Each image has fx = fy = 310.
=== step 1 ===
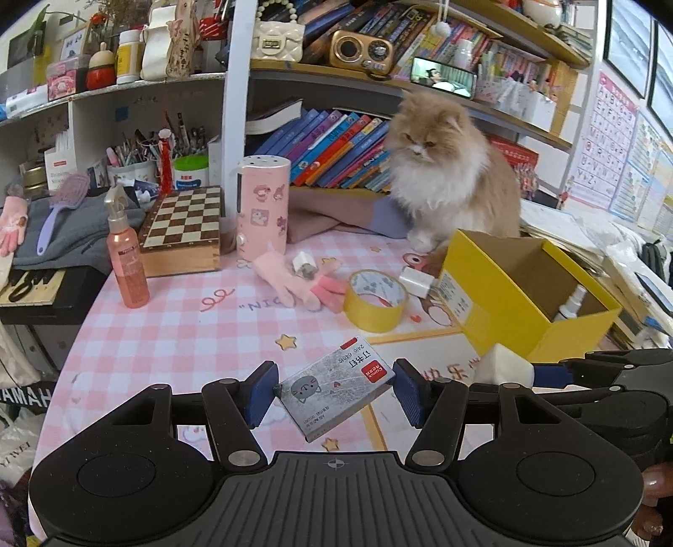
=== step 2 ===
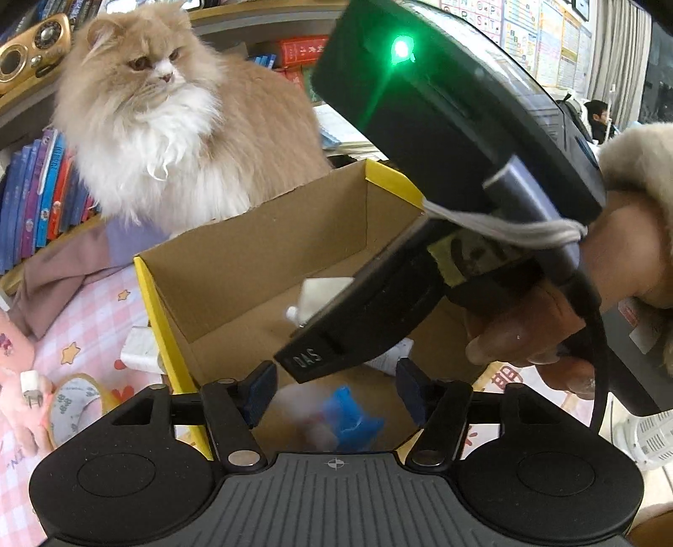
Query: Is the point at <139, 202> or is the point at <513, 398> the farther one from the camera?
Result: the point at <139, 202>
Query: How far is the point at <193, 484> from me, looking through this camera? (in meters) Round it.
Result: 0.05 m
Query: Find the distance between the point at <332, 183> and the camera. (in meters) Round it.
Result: 0.29 m
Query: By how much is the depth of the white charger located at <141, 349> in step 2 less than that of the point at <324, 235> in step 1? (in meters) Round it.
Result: 0.36 m
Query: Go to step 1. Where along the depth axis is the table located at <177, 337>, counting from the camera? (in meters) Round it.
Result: 0.35 m
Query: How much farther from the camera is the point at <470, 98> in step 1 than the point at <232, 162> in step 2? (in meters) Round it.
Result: 0.31 m
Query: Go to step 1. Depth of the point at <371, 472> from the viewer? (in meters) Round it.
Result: 0.06 m
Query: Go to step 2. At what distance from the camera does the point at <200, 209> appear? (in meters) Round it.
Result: 0.29 m
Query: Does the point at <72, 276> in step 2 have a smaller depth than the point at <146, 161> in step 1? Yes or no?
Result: yes
